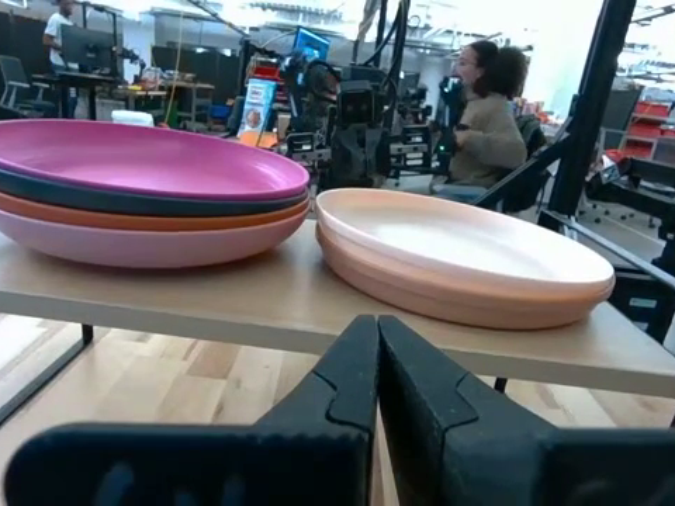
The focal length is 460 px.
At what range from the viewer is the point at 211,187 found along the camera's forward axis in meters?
0.343

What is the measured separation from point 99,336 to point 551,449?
0.503 meters

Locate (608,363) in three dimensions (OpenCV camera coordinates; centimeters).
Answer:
(13.3, 5.4, 22.2)

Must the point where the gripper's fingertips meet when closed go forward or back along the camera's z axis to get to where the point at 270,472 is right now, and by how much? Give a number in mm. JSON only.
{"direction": "back", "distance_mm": 75}

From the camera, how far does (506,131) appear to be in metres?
2.092

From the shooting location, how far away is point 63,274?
9.29 inches

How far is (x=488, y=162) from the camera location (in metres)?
2.129

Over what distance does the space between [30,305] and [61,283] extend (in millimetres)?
17

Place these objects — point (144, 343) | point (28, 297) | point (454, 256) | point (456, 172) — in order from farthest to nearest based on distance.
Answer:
point (456, 172)
point (144, 343)
point (454, 256)
point (28, 297)

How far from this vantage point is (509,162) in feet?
7.051

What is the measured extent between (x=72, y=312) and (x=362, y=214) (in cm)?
21.5

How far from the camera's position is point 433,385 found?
0.069 m

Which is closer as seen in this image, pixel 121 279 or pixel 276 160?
pixel 121 279

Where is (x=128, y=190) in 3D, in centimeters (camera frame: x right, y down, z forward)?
(-9.8, -2.9, 21.4)

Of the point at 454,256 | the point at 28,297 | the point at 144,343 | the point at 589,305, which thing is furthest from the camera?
the point at 144,343

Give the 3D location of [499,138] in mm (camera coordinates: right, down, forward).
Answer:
(743, -524, 2079)

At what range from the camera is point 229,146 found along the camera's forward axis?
1.147ft

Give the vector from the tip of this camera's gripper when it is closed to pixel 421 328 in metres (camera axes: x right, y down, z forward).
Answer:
(0.032, 0.018, 0.122)

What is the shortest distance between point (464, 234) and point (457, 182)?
1926 millimetres

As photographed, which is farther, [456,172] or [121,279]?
[456,172]

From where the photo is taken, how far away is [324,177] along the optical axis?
2.037 ft

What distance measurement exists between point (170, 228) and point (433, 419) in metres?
0.192

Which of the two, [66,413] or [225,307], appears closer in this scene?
[225,307]

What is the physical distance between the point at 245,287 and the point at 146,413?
18.8cm

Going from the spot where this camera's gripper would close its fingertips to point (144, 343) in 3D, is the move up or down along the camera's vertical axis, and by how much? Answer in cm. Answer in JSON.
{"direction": "down", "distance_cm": 7.2}

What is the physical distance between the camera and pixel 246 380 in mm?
423

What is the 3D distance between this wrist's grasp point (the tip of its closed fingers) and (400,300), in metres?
0.135
